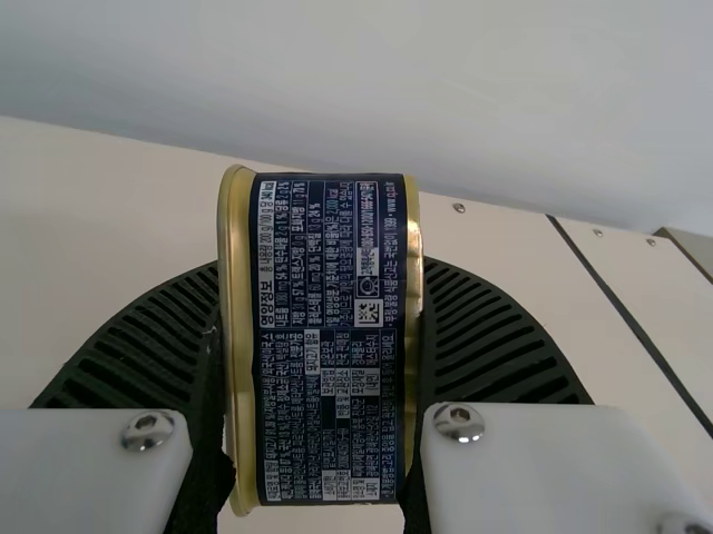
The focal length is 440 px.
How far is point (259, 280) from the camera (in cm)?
10.1
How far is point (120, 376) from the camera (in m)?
0.081
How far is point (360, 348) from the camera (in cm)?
10.3
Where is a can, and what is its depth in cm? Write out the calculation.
Position in the image: (320, 250)
Endpoints: (318, 175), (326, 503)
Span in pixels = √((326 − 318)² + (503 − 175)²) = 328 px
Real span ≈ 8.1 cm
Depth = focal length × real span / span in pixels = 440 × 8.1 / 328 = 10.9 cm
